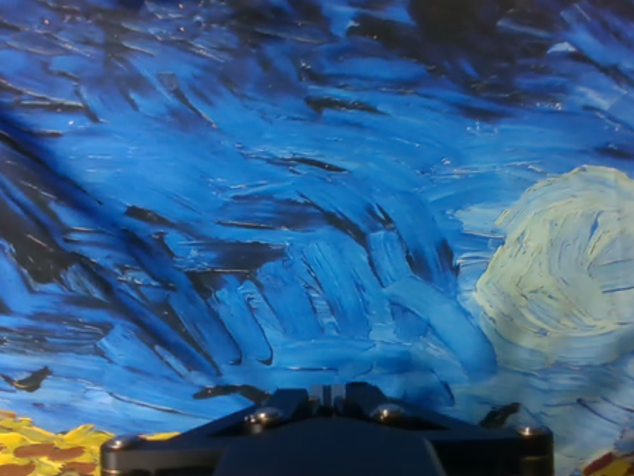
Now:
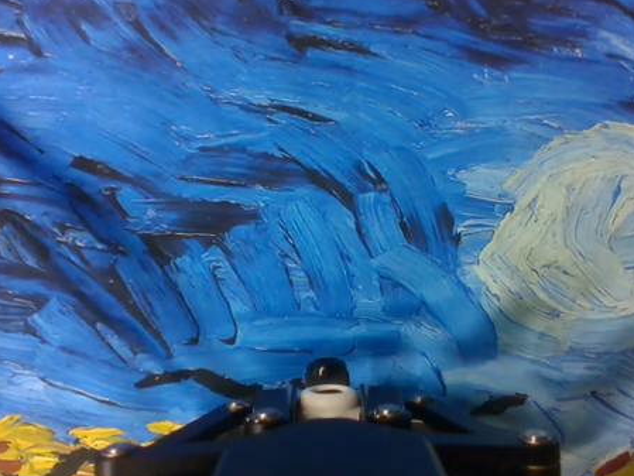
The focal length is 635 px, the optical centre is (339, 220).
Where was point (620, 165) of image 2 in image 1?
[597, 203]
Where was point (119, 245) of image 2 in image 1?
[169, 281]
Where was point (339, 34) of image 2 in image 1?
[350, 96]
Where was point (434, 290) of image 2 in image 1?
[438, 314]
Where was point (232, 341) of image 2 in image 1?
[269, 361]
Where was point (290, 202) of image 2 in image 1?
[311, 241]
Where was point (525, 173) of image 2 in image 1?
[514, 211]
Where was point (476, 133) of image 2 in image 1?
[471, 178]
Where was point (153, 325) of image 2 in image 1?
[198, 348]
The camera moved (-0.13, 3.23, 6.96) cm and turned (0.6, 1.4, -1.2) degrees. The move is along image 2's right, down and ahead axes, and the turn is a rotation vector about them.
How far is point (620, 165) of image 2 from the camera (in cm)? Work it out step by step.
Match in image 1: (597, 203)
Lens distortion: small
Corrected for the turn = (597, 203) rotated by (-0.6, -1.4, 1.2) degrees = (579, 215)
Disparity in y = 215 − 165 = 50 px
Pixels from centre = 215 − 220 = -5 px
Depth = (focal length × move down − pixels from centre × move ahead) ÷ disparity = (635 × 3.23 − (-5) × 6.96) ÷ 50 = (2051.05 − (-34.8)) ÷ 50 = 2085.85 ÷ 50 = 41.7 cm
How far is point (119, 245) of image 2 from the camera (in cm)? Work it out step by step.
Match in image 1: (169, 281)
Lens distortion: small
Corrected for the turn = (169, 281) rotated by (-0.6, -1.4, 1.2) degrees = (151, 284)
Disparity in y = 284 − 245 = 39 px
Pixels from centre = 284 − 220 = 64 px
Depth = (focal length × move down − pixels from centre × move ahead) ÷ disparity = (635 × 3.23 − 64 × 6.96) ÷ 39 = (2051.05 − 445.44) ÷ 39 = 1605.61 ÷ 39 = 41.2 cm
